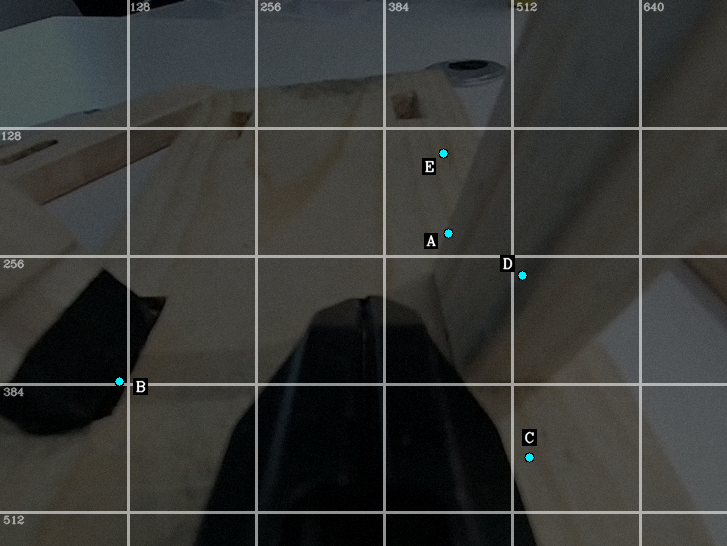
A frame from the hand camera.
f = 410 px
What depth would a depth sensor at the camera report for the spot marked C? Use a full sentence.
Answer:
The photo places the spot marked C at a depth of 7.6 centimeters.
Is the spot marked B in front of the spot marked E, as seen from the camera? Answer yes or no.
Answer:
yes
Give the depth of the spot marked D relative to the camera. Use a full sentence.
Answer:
The distance between the lens and the spot marked D is 6.8 centimeters.
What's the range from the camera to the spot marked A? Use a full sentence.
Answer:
The spot marked A appears at a camera distance of 10.2 centimeters.
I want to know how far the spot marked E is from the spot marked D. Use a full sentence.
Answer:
The estimated distance from the spot marked D to the spot marked E is 10.6 centimeters.
